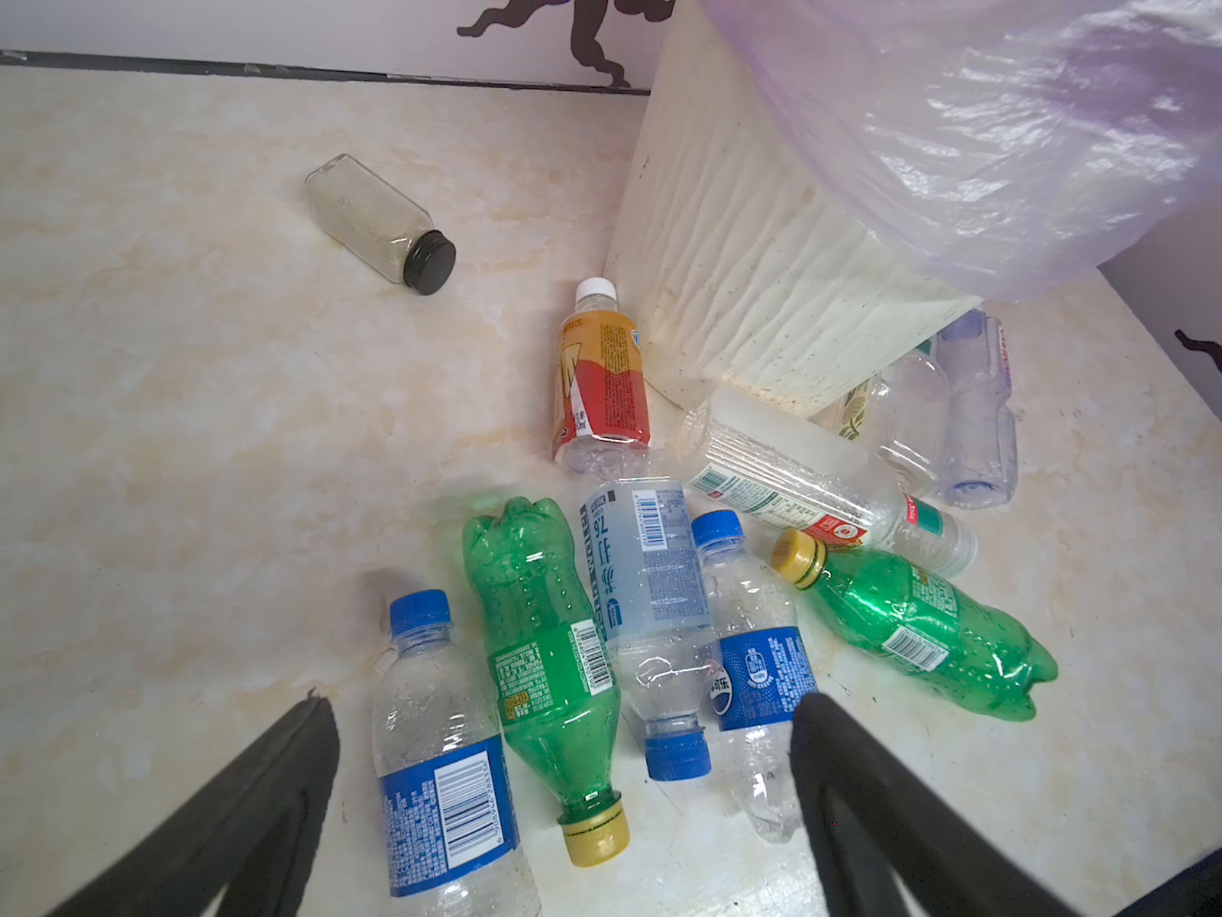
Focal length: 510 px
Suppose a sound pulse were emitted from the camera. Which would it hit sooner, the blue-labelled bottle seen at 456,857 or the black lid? The blue-labelled bottle.
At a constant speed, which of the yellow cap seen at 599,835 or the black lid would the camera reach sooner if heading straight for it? The yellow cap.
